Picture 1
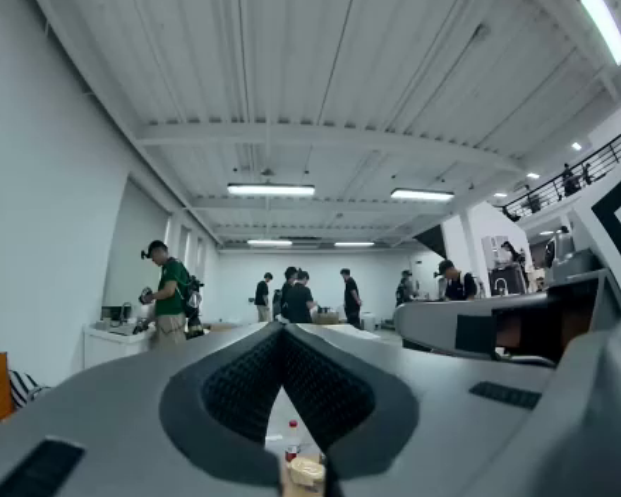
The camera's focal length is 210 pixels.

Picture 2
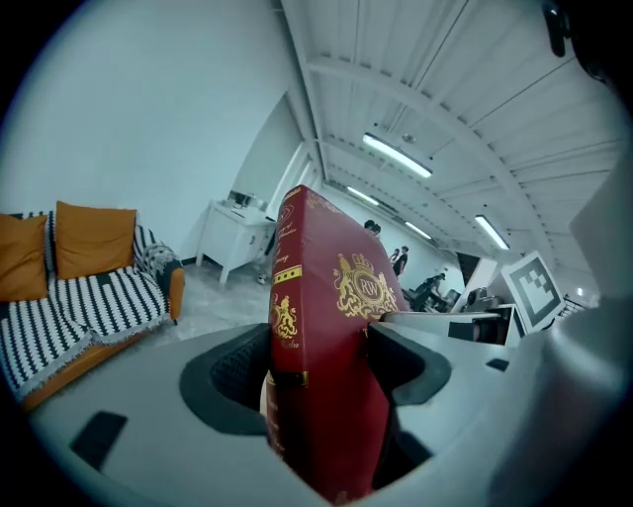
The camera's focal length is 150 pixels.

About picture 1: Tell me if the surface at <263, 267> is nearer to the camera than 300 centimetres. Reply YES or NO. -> NO
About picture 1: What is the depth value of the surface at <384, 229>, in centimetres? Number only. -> 549
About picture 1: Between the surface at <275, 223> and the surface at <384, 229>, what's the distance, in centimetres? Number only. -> 279
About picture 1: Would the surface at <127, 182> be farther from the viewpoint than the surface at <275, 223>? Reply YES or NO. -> NO
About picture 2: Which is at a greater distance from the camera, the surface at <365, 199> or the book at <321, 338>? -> surface at <365, 199>
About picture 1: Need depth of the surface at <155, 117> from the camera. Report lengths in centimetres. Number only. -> 156
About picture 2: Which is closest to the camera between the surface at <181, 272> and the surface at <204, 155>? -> surface at <181, 272>
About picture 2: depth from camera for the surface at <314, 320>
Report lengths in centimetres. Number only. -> 8
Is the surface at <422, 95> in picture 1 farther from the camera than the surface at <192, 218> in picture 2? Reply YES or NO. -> YES
